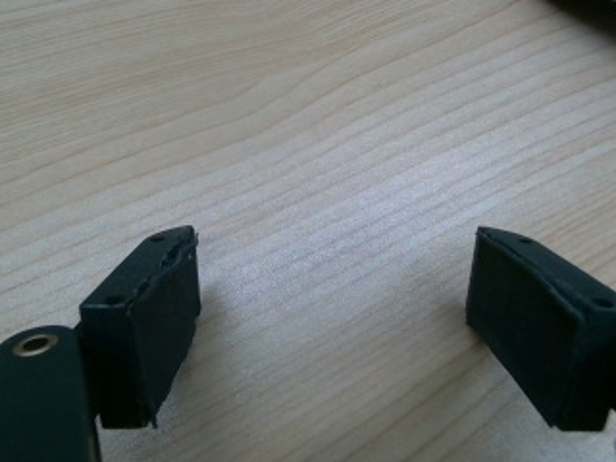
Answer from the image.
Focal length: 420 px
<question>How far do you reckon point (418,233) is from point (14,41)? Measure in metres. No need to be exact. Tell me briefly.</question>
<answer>roughly 0.17m</answer>
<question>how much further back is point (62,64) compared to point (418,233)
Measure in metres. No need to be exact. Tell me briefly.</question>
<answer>Point (62,64) is farther by 0.03m.</answer>
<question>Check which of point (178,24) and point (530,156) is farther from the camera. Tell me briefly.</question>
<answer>Point (178,24), by depth.</answer>
